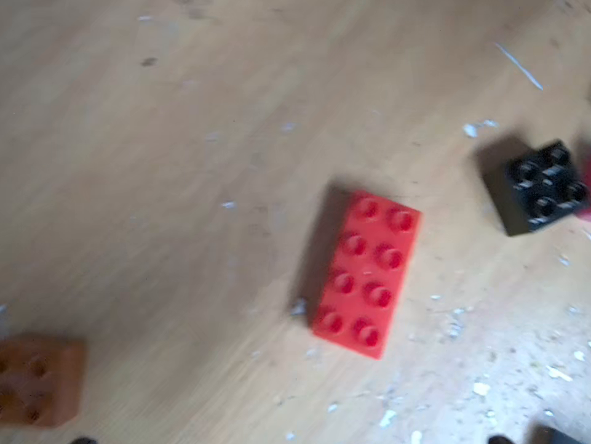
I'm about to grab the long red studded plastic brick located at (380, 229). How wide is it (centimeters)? 3.1
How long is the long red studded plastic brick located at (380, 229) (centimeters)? 6.2
